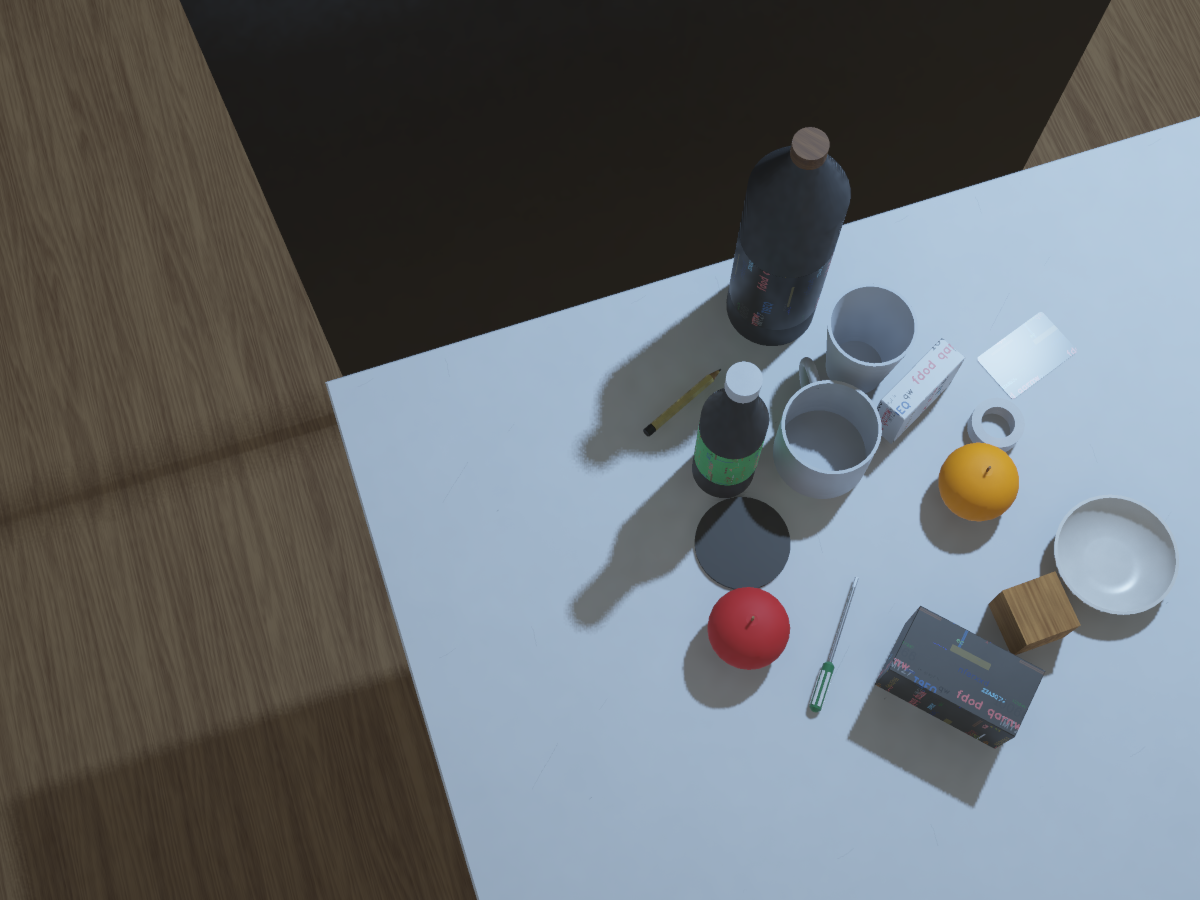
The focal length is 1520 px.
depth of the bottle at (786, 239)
around 128 cm
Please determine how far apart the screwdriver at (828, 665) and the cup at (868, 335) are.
around 33 cm
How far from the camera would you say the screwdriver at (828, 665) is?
around 138 cm
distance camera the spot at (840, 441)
around 146 cm
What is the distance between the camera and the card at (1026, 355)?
around 149 cm
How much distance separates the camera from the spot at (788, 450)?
around 138 cm
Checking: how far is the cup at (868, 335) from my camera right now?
around 148 cm
